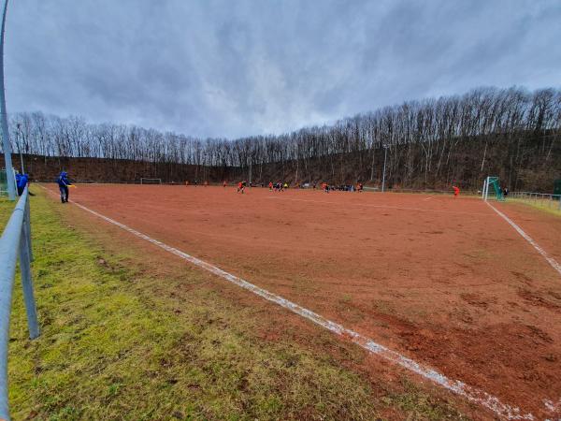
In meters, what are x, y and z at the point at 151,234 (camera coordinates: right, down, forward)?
(-4.08, 0.75, 8.02)

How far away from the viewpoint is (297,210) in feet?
55.6

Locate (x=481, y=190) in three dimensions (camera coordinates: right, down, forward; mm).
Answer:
(41101, -4120, 52125)

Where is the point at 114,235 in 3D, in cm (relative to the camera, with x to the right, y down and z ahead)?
(-497, 74, 761)

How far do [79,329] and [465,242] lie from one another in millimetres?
9801

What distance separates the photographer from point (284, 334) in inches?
120

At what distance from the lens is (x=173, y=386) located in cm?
223

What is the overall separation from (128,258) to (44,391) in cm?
367

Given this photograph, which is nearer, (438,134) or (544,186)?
(544,186)

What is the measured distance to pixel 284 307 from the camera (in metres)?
3.68

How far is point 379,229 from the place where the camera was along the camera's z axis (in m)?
10.3

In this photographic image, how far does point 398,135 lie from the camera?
75438 millimetres

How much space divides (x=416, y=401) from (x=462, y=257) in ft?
18.4

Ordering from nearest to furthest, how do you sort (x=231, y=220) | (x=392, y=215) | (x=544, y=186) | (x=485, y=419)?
(x=485, y=419)
(x=231, y=220)
(x=392, y=215)
(x=544, y=186)

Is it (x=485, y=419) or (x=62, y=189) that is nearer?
(x=485, y=419)

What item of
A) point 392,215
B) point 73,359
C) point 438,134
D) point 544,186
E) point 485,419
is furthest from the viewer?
point 438,134

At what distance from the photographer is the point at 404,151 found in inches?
2813

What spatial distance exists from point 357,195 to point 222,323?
41.3 metres

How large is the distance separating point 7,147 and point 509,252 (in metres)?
23.1

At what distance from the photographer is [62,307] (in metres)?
3.38

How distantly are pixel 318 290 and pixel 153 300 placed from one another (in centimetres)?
257

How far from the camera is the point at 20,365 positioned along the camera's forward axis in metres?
2.38

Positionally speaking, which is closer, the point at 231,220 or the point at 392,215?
the point at 231,220
